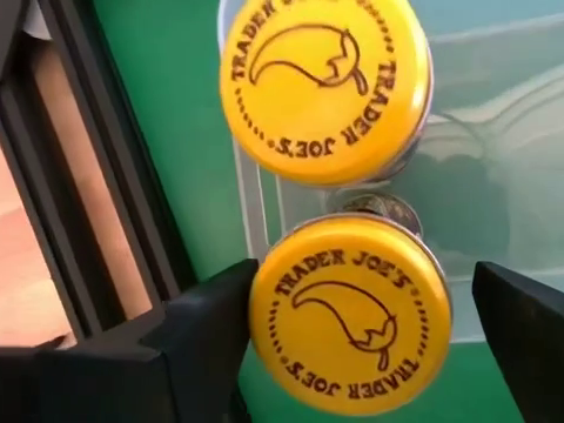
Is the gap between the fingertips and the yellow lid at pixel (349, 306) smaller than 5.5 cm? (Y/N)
Y
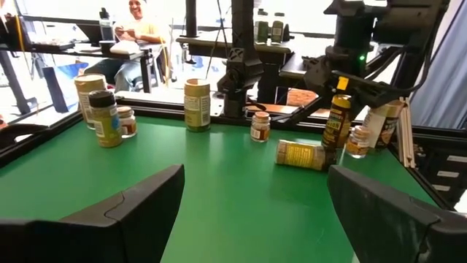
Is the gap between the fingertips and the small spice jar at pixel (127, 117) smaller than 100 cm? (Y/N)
Y
